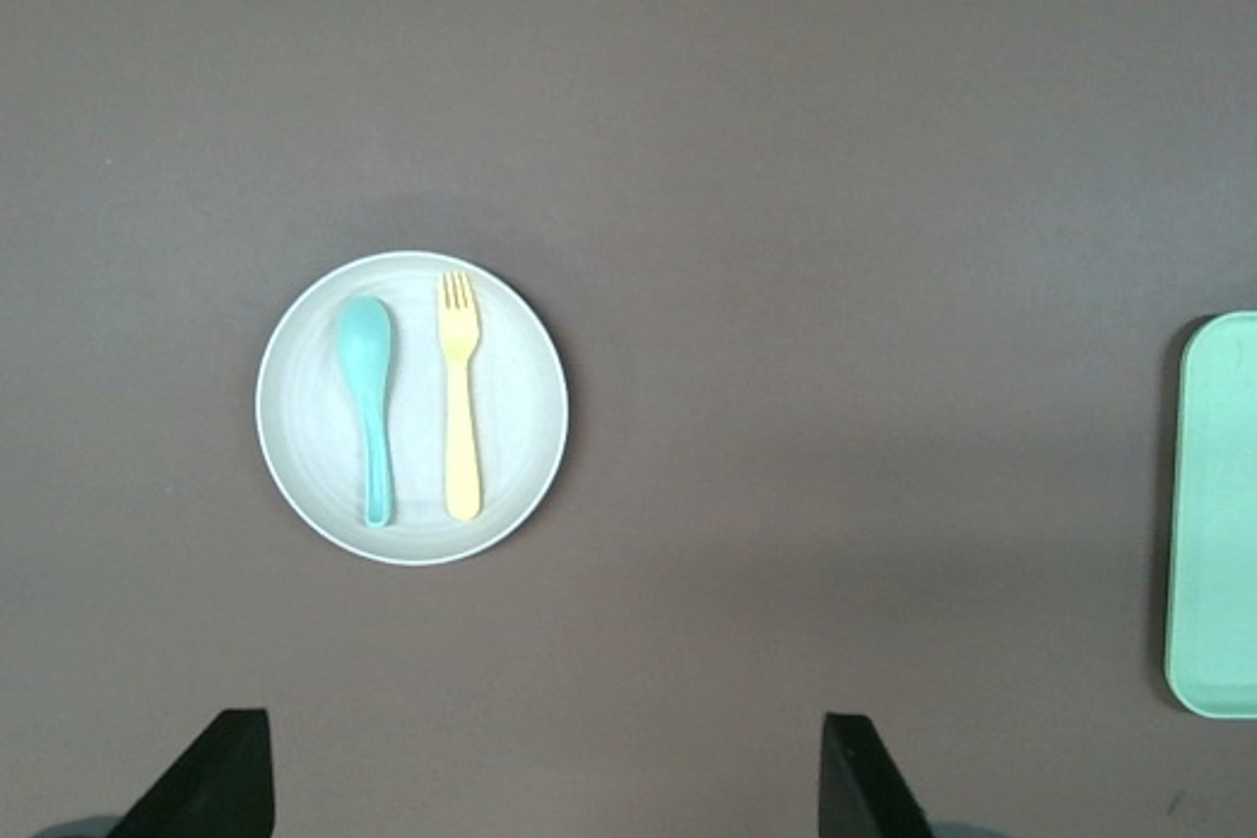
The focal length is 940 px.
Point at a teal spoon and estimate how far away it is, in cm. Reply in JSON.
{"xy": [364, 333], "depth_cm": 59.5}
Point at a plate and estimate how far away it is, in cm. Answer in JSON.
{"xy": [304, 412], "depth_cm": 60.6}
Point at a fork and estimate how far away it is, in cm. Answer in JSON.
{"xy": [456, 297], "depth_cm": 59.4}
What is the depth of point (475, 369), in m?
0.60
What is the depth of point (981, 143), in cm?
58.3
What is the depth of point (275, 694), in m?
0.62
